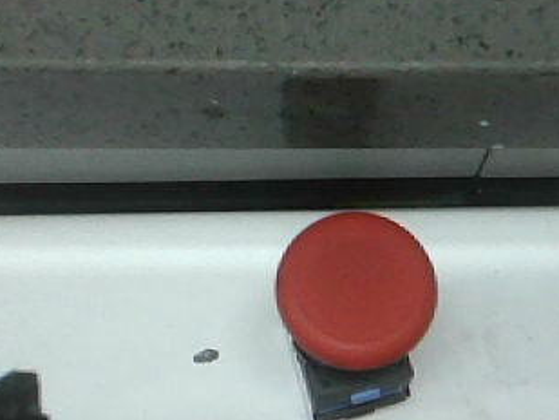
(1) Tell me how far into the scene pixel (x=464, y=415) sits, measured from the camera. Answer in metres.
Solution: That's 0.264 metres.
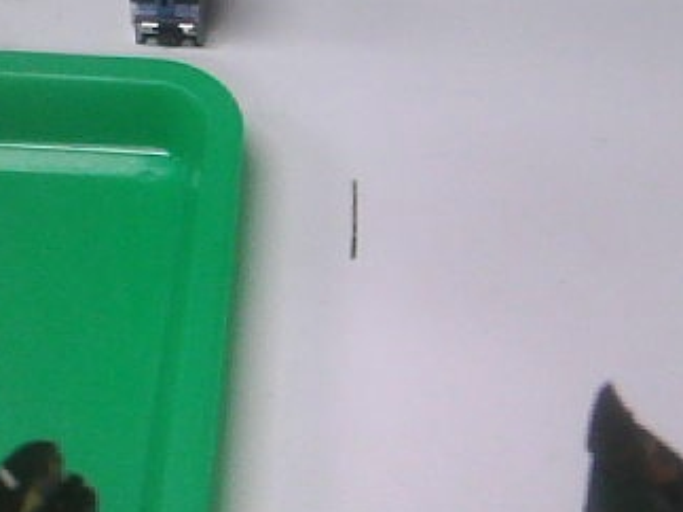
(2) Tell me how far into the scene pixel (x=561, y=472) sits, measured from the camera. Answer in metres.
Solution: That's 0.346 metres.
